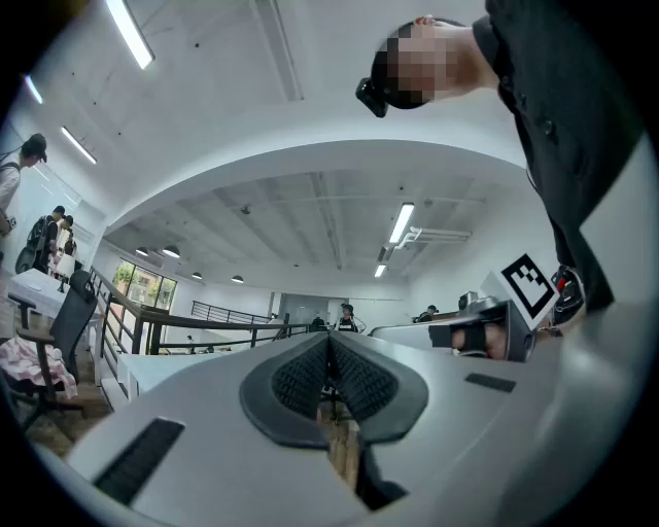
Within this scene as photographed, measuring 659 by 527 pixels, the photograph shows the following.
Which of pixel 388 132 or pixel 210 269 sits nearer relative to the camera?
pixel 388 132

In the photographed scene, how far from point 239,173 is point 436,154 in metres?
1.385

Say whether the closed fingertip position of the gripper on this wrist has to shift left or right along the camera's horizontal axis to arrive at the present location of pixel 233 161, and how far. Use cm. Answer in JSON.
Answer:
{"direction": "left", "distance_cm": 69.7}

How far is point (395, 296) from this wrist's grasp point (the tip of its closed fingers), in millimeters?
6727

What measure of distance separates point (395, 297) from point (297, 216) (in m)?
5.003

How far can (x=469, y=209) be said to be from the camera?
245.6 centimetres

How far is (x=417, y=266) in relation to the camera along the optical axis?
17.270ft

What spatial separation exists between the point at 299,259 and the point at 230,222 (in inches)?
120.31

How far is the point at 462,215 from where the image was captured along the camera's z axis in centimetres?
264.6

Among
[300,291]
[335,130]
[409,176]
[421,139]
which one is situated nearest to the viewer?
[421,139]

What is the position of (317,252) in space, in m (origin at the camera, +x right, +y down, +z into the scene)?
(-0.426, -0.291, 5.621)

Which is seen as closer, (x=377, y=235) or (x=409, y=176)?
(x=409, y=176)

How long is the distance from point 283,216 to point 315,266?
3.331 m

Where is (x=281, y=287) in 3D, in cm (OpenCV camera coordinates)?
(-206.9, 117.4, 653.3)

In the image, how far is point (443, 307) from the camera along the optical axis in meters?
3.419

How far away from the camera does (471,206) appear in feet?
7.751

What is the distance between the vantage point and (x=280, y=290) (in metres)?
6.494

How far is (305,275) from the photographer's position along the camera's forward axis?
664.8 cm

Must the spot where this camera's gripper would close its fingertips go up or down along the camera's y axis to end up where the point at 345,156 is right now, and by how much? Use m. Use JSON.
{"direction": "up", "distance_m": 0.714}

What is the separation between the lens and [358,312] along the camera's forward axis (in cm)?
603.8

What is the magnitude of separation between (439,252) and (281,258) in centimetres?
573.3

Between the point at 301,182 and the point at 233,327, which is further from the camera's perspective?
the point at 301,182

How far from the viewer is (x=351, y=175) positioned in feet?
7.867

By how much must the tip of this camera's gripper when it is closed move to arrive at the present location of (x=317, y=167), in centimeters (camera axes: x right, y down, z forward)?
(-8.8, -69.5, 86.3)

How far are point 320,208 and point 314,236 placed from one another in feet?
4.825

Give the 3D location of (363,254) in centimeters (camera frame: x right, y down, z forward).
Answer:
(117.2, -20.2, 519.5)

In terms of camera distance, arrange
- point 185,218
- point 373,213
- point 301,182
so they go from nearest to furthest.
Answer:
1. point 301,182
2. point 373,213
3. point 185,218
